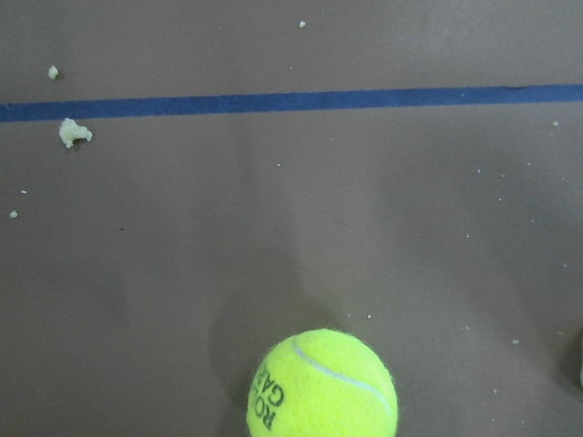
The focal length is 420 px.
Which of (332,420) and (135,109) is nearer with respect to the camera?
(332,420)

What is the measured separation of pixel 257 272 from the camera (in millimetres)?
229

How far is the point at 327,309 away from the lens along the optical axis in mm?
230

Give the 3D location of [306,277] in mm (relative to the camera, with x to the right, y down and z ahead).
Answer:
(8, 31, 230)

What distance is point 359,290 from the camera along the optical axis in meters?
0.231

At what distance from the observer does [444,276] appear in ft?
0.763

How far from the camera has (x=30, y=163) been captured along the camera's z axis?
0.225m

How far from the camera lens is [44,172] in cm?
22.5

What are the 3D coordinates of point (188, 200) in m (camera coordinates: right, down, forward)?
(-0.056, -0.011, 0.228)

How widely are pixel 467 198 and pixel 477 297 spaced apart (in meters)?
0.055

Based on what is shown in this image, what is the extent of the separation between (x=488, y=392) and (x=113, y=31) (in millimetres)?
284

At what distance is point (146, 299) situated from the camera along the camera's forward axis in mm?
227

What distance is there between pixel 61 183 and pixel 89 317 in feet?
0.240

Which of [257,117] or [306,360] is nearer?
[306,360]

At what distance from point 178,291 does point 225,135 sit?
0.088 metres

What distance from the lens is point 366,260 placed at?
0.758 feet

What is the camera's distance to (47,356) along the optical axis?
0.225 meters

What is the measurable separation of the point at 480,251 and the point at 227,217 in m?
0.140

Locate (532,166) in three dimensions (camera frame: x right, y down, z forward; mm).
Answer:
(134, -30, 235)

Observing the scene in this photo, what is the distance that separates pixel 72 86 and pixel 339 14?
0.488 feet
